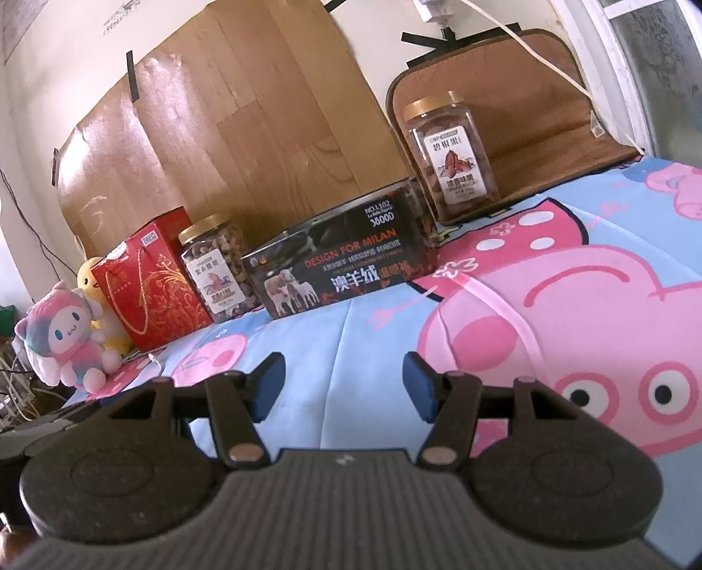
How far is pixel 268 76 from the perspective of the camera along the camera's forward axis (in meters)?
0.46

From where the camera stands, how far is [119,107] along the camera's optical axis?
493 mm

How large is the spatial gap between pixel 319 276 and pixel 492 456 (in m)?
0.29

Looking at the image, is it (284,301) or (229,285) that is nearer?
(284,301)

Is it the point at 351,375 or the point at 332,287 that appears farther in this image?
the point at 332,287

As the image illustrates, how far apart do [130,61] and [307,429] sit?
2.412 feet

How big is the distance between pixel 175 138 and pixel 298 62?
0.873 feet

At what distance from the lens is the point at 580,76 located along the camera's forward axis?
37.8 centimetres

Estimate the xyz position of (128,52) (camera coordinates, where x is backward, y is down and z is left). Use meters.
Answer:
(-0.445, -0.478, 0.445)

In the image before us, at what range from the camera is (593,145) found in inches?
15.59

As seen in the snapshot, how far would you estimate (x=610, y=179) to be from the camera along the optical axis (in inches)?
11.04

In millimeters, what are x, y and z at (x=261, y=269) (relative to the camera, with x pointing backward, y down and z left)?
(-356, -13, 89)

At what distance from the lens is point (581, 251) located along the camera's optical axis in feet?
0.66

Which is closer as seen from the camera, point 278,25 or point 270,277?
point 270,277

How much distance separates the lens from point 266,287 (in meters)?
0.36

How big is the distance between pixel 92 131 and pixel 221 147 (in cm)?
35.3

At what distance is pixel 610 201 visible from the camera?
23.7 centimetres

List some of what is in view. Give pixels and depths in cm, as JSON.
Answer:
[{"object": "brown cushion", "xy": [540, 114], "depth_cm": 41.7}, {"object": "pecan jar", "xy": [452, 154], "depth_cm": 38.2}]
